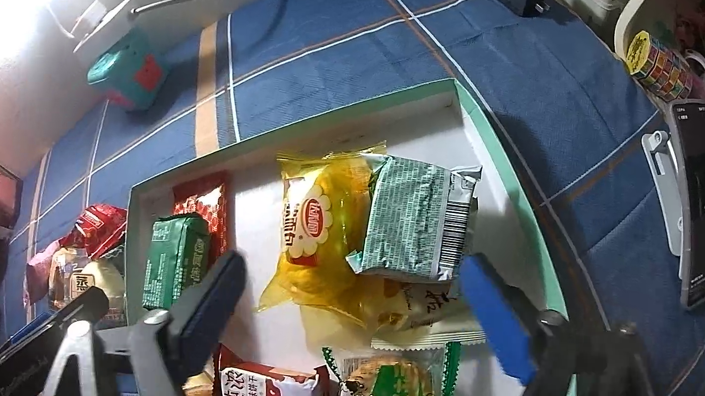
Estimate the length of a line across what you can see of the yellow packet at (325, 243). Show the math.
Actual size ≈ 9.2 cm
Edges: (317, 306), (337, 153)
Apparent size = √((337 - 317)² + (306 - 153)²) = 154 px
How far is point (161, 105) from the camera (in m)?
0.313
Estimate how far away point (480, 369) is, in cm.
14.4
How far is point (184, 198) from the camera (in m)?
0.233
